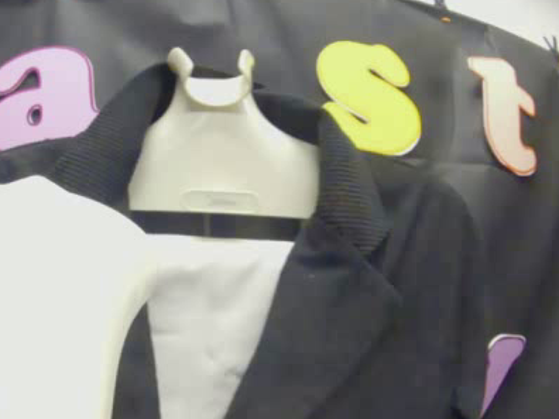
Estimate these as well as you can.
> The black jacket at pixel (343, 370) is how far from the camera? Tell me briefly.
The z-distance from the camera to the black jacket at pixel (343, 370) is 223 millimetres.
